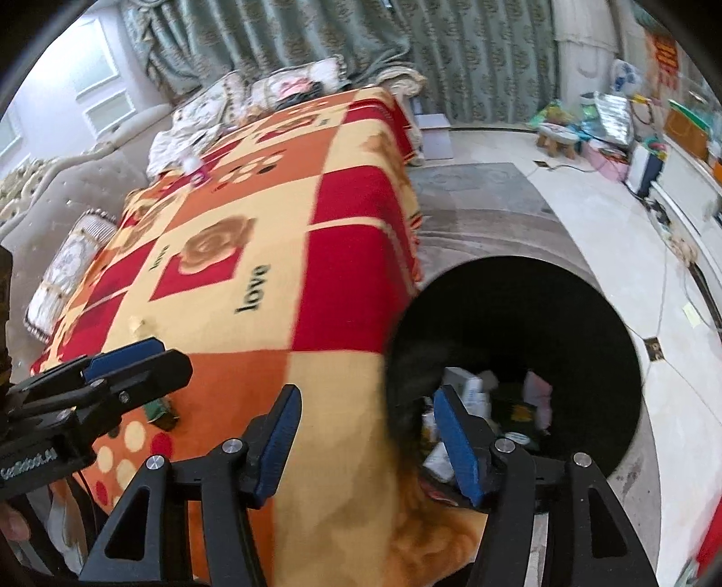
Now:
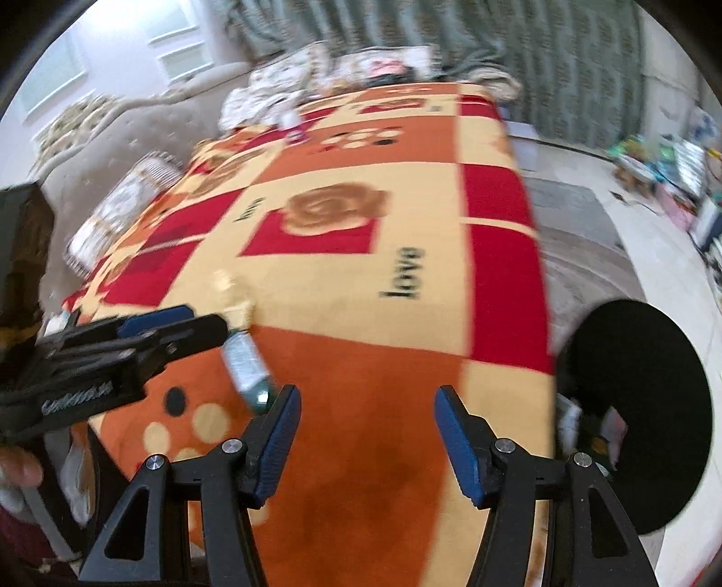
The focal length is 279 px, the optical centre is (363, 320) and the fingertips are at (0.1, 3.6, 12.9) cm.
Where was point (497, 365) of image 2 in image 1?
[318, 352]
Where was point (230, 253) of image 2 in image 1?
[144, 299]
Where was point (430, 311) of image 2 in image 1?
[266, 317]
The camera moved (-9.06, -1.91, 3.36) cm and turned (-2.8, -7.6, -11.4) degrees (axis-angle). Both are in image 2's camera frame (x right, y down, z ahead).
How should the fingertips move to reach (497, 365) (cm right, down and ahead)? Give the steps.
Match in image 1: (318, 352)
Lens distortion: too large to triangulate
Depth by eye ≈ 15.4 cm
Right of the camera ≈ 8.2 cm
Down from the camera ≈ 2.7 cm
Offset = (right, down, depth) - fingertips = (8.2, 2.7, 15.4) - (0.1, 3.6, 12.9) = (8.1, -0.9, 2.5) cm
Between the fingers? no
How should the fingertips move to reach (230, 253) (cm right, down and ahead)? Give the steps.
Match in image 1: (144, 299)
Lens distortion: too large to triangulate
Depth by eye ≈ 29.6 cm
Right of the camera ≈ -15.7 cm
Down from the camera ≈ -8.0 cm
Offset = (right, down, depth) - fingertips = (-15.7, -8.0, 29.6) - (0.1, 3.6, 12.9) = (-15.8, -11.6, 16.7) cm
Between the fingers? no
